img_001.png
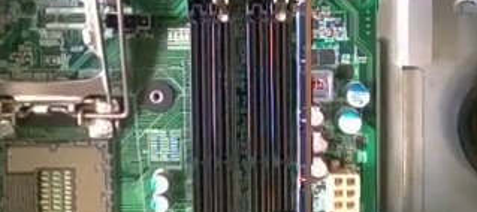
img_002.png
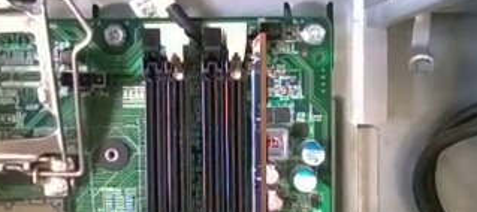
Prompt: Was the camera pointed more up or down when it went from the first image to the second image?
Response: up

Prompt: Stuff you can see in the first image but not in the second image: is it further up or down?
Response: down

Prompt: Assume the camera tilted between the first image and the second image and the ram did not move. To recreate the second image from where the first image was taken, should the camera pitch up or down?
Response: up

